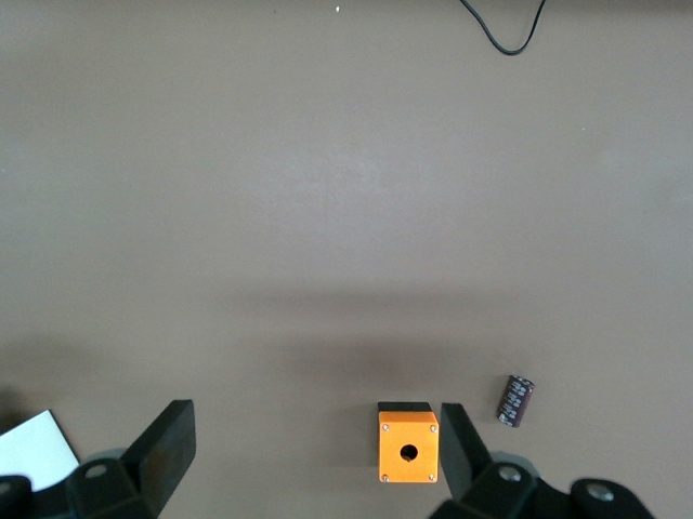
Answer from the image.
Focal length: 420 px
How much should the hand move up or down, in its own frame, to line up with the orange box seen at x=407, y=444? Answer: The gripper should go 206 millimeters down.
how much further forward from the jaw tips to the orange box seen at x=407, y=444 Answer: Roughly 327 millimeters ahead of the tips.
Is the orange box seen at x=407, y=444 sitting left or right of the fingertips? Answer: right
